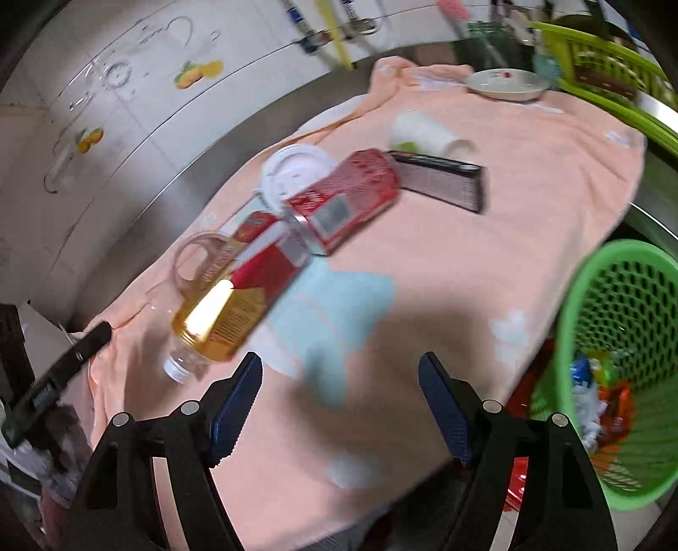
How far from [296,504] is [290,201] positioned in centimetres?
24.3

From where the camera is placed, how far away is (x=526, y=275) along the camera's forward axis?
6.24 inches

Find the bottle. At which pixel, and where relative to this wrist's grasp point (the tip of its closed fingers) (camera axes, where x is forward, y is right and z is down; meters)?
[229, 305], offset (0.076, -0.092, -0.022)

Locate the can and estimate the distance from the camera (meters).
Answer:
[348,199], 0.216 meters

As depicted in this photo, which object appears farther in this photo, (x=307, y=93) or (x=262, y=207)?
(x=307, y=93)

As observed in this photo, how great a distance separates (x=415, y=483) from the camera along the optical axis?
0.121 meters

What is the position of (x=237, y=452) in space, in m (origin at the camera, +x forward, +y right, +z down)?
(0.174, -0.084, 0.137)

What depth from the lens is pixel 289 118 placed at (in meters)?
0.453

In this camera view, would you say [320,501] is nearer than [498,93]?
Yes

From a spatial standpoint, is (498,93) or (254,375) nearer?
(254,375)

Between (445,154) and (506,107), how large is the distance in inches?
10.55

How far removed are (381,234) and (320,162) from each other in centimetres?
11.4

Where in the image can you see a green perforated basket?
(627, 360)

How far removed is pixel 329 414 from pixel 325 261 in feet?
0.472

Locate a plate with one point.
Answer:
(504, 83)

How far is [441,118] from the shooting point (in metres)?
0.333

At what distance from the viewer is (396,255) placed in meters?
0.221

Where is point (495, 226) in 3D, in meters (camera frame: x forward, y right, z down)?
(0.192, 0.136, -0.054)

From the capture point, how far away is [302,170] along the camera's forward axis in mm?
270

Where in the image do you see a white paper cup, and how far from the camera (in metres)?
(424, 132), 0.224 metres

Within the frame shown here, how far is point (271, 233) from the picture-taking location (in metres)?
0.216

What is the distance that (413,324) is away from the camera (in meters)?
0.180
